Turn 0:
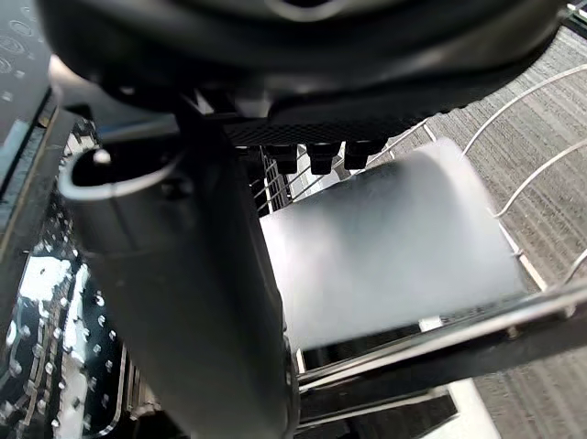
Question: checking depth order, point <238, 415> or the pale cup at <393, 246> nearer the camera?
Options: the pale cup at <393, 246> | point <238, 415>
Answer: point <238, 415>

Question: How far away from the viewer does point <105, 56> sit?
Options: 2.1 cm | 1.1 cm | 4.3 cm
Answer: 4.3 cm

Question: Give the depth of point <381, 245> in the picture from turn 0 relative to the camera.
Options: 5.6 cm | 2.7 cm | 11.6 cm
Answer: 11.6 cm

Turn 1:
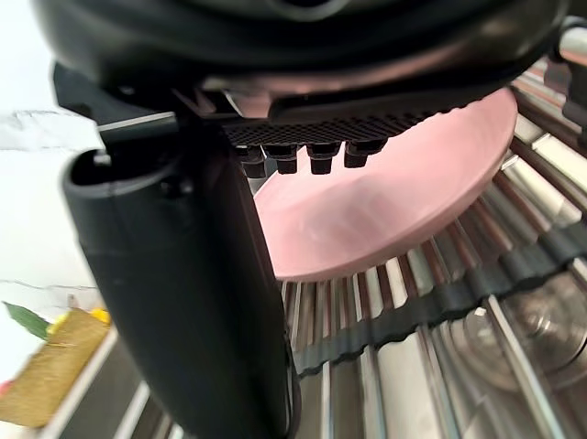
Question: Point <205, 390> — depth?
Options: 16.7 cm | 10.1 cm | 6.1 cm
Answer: 6.1 cm

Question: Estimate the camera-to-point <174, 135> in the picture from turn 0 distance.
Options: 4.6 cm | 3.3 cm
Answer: 4.6 cm

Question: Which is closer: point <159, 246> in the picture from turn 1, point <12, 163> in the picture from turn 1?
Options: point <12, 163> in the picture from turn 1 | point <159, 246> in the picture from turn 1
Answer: point <159, 246> in the picture from turn 1

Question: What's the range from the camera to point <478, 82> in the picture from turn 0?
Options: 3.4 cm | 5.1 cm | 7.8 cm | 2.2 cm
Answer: 5.1 cm

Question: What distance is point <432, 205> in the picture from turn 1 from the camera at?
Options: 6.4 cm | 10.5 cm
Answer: 10.5 cm

